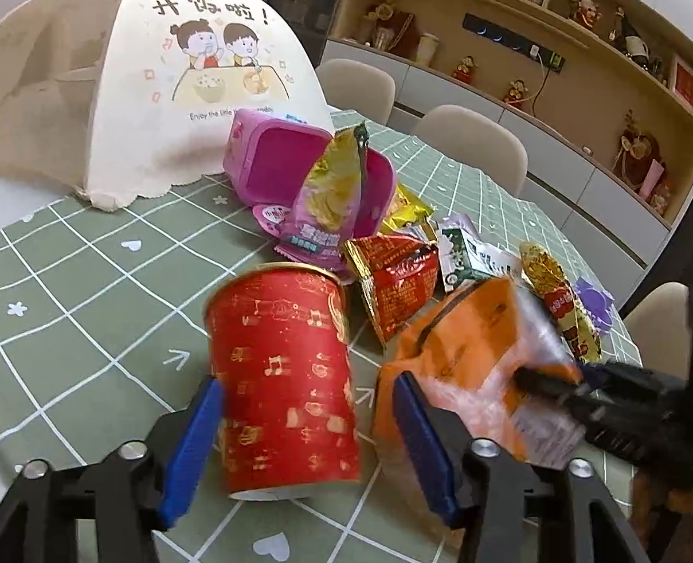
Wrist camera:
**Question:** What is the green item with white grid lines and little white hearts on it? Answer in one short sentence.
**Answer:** It is a tablecloth covering the table.

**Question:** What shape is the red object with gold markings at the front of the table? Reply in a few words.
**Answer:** A cylinder

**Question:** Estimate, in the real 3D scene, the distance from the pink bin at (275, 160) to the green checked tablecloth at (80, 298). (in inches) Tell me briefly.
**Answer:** Somewhere around 7.5 inches.

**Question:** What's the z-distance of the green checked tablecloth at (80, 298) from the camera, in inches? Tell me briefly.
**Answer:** I'd estimate 6.5 inches.

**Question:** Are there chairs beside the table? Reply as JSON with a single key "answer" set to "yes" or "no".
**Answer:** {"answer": "yes"}

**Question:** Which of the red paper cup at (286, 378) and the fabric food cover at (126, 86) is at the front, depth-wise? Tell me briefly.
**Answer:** The red paper cup is nearer.

